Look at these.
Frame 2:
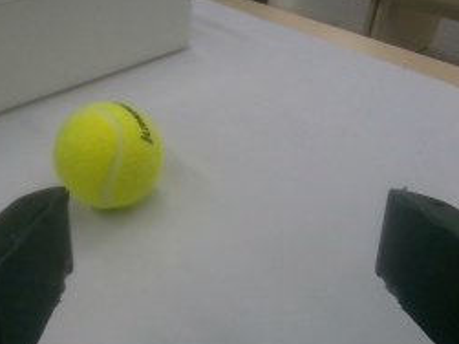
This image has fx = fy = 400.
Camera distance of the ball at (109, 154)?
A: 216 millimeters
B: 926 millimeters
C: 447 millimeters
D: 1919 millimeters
A

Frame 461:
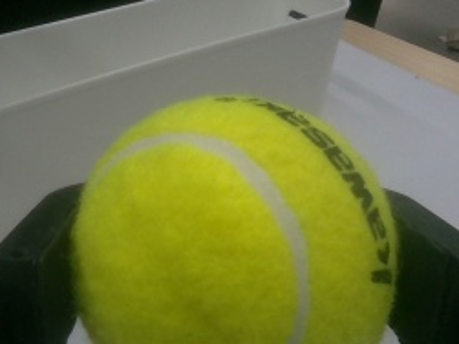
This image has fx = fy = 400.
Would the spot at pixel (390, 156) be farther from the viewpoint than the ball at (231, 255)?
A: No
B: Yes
B

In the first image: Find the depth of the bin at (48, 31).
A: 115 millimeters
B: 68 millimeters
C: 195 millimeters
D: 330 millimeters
D

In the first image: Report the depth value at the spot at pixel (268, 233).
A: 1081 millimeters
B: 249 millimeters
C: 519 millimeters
B

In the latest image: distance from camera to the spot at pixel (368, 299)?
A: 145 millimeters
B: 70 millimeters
B

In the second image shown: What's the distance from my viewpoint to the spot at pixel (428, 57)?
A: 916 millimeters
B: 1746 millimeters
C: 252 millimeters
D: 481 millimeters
D

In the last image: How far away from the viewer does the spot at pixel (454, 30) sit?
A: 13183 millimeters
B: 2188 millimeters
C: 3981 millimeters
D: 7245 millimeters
B

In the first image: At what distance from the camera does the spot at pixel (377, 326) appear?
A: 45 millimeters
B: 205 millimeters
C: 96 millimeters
B

